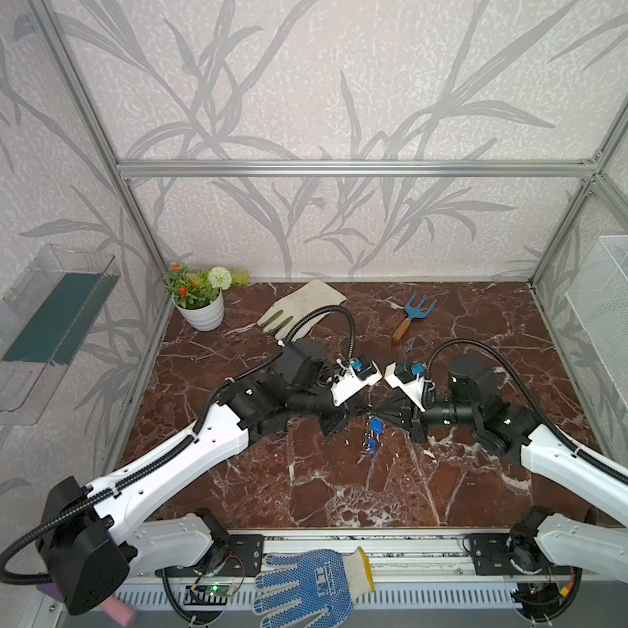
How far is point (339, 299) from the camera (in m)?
1.184
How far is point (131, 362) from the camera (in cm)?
107.8
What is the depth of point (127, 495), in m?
0.419
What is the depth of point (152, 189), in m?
1.029
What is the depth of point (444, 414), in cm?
65.3
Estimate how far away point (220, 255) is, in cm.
121.0
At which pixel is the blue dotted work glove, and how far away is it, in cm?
(332, 575), 72.5 cm
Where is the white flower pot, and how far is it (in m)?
(208, 317), 1.059 m
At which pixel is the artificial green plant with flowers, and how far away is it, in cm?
(196, 287), 99.7 cm
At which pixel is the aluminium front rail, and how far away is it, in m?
(414, 573), 0.741 m
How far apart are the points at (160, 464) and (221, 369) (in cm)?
59.9
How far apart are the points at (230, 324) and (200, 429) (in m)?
0.671
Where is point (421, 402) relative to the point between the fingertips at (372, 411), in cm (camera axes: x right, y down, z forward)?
7.4, -3.5, -8.2
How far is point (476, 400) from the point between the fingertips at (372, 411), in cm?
20.2
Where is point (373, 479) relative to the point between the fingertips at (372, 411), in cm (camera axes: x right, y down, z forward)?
1.3, 18.0, 12.0
